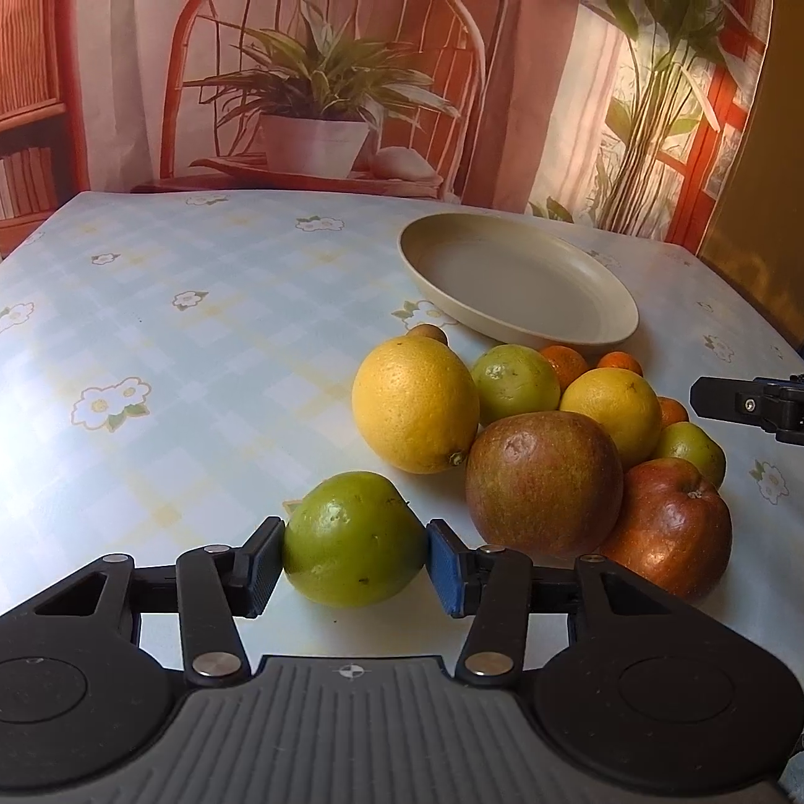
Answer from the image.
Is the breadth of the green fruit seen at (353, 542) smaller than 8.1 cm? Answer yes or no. Yes
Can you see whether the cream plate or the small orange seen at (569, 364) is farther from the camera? The cream plate
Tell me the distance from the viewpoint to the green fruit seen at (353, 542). 12.5 cm
